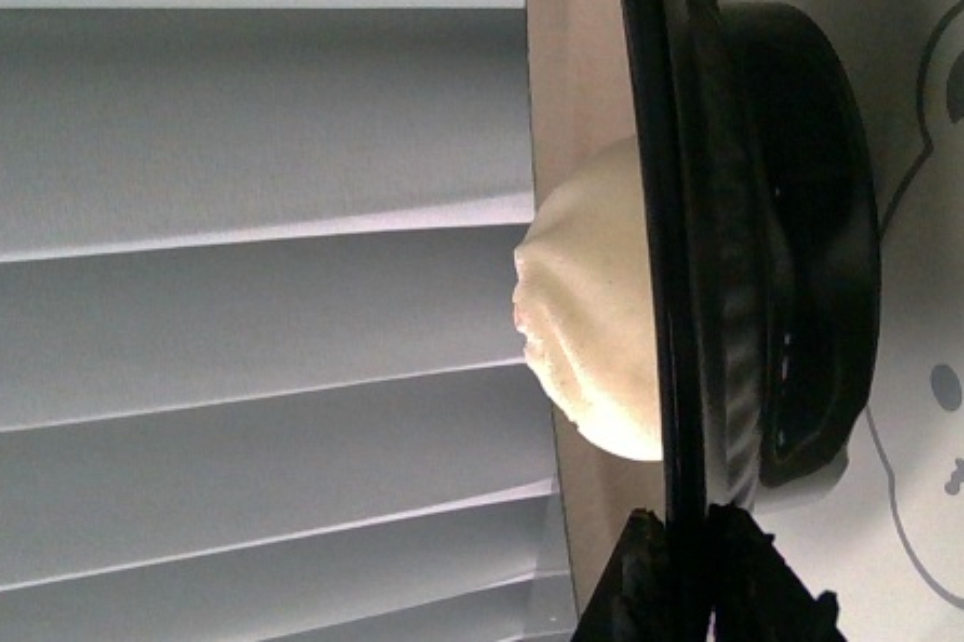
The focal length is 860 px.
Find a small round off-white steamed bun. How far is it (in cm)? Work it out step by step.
Location: (582, 299)
Endpoints: (573, 174), (593, 441)
Apparent span = √((593 − 573)² + (441 − 174)²) = 268 px
Real span ≈ 5.2 cm
Depth = focal length × real span ÷ apparent span = 860 × 5.2 ÷ 268 = 16.7 cm
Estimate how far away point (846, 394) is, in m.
0.140
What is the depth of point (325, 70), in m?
0.353
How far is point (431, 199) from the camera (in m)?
0.375
